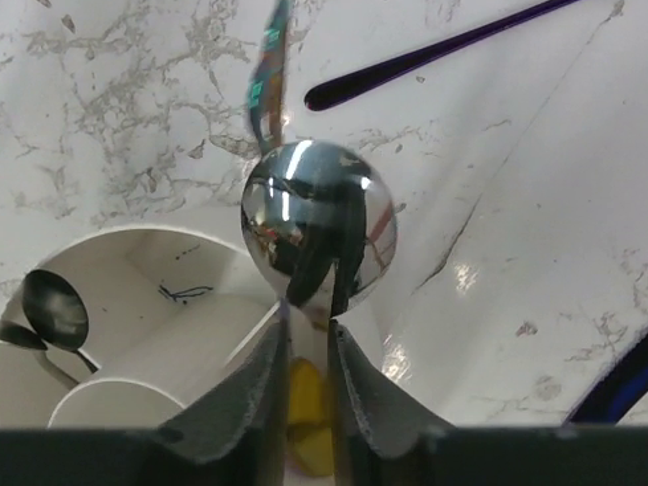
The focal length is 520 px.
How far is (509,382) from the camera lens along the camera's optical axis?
0.256 meters

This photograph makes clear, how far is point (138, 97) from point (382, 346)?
0.177 metres

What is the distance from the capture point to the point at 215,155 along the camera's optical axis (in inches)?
10.31

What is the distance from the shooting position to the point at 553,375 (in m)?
0.251

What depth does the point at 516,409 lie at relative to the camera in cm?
25.8

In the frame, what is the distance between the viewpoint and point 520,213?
24.1 cm

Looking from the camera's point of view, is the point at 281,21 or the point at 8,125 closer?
the point at 281,21

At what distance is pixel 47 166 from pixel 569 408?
0.299 meters

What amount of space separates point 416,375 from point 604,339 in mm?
90

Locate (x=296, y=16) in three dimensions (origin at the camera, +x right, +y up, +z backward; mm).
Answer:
(-13, 105, -243)

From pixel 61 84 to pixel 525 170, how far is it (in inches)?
9.27

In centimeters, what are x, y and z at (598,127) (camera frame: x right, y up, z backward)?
(12.0, 5.0, -22.9)

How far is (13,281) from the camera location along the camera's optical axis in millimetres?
297

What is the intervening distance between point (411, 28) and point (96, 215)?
0.613 feet

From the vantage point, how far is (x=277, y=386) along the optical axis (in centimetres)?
10.5

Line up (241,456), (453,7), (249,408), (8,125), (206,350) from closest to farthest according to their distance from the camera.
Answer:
(241,456) → (249,408) → (206,350) → (453,7) → (8,125)

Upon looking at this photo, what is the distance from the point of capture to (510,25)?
0.746 feet

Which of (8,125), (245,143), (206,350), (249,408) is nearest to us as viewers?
(249,408)

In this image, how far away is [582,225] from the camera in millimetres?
237

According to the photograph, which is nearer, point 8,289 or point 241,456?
point 241,456

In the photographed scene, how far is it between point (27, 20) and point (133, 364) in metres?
0.206

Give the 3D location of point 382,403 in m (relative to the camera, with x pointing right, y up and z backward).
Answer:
(0.010, -0.028, -0.089)
